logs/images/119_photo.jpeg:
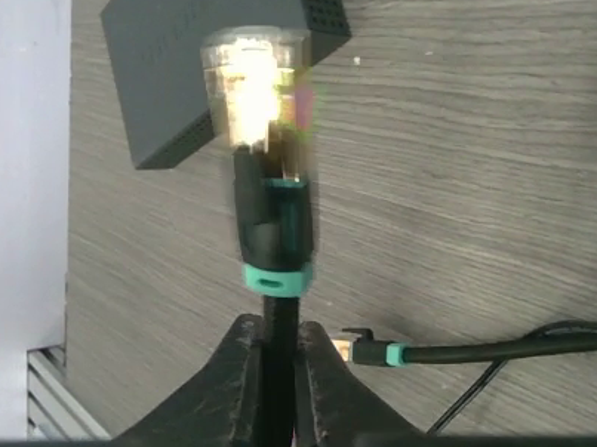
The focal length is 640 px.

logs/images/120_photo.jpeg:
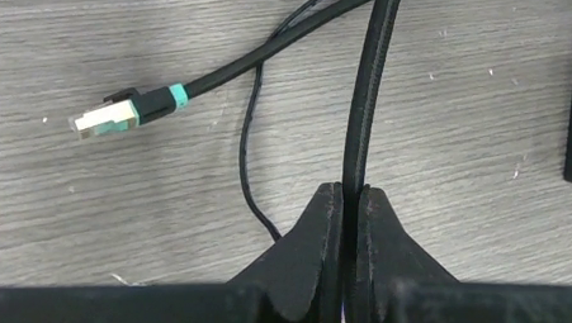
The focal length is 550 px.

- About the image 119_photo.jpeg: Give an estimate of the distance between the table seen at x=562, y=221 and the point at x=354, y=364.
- Best guess: 4.5 inches.
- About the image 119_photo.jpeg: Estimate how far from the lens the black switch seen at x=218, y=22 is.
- Approximately 11.8 inches.
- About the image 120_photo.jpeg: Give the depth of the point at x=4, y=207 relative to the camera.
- Depth: 9.2 inches.
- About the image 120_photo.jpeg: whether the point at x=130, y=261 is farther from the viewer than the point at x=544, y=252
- no
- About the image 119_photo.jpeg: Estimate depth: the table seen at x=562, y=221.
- 8.3 inches or so.
